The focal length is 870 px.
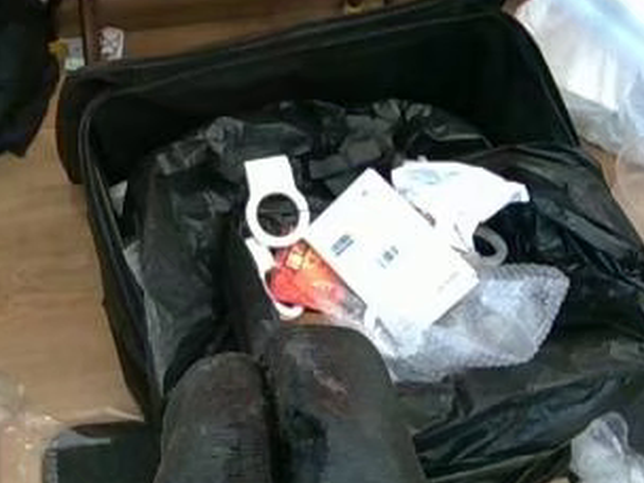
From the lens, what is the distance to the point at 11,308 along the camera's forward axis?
37.28 inches

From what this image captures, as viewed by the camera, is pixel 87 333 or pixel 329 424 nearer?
pixel 329 424

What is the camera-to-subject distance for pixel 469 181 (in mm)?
831

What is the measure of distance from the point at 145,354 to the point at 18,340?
296 millimetres

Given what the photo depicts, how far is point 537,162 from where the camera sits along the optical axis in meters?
0.858

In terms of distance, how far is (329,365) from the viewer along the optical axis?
83 mm

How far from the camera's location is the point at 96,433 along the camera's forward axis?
2.905 feet

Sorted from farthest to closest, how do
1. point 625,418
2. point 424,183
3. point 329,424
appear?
point 625,418
point 424,183
point 329,424

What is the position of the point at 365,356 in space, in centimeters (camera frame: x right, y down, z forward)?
(0.4, 1.2, 8.7)

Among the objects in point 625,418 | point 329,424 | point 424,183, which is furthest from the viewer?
point 625,418

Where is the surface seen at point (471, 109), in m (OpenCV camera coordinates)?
(0.160, -0.144, 0.952)

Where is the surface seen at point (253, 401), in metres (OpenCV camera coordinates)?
(-0.007, 0.016, 0.084)

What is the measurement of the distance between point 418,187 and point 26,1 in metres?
0.578

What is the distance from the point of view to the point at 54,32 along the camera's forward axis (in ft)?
3.612

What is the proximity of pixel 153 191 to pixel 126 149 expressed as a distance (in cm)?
7.1

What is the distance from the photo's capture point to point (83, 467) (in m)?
0.863

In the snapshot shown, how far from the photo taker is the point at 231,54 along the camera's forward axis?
2.626ft

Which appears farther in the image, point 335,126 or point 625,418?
point 625,418

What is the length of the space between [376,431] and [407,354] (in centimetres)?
74.8

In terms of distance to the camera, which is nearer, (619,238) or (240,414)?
(240,414)

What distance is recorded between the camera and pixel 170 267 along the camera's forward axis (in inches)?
28.78

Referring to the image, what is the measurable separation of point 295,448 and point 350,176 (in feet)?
2.594

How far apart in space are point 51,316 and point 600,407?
0.583 m
